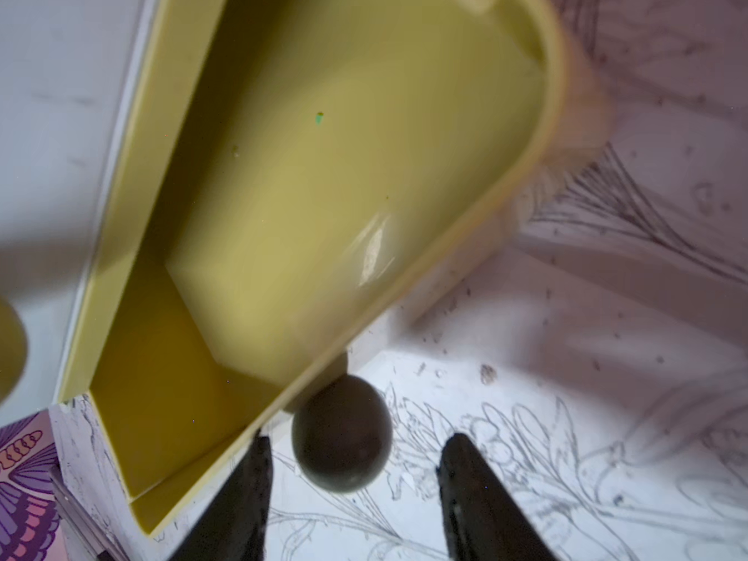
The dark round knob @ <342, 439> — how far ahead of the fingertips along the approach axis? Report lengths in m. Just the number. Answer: 0.007
